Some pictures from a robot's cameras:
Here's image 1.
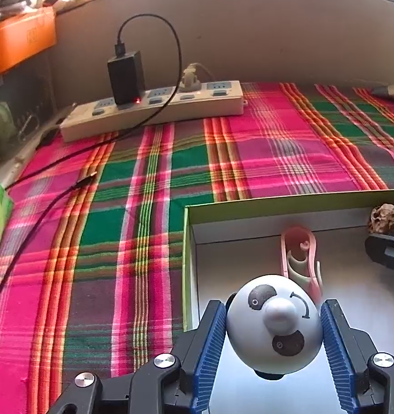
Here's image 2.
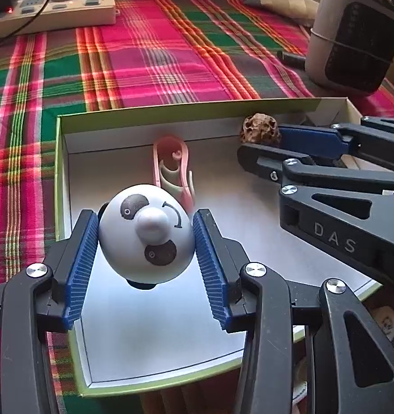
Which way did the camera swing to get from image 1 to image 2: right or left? right
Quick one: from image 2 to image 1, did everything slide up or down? down
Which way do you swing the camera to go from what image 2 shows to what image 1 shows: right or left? left
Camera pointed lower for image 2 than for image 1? yes
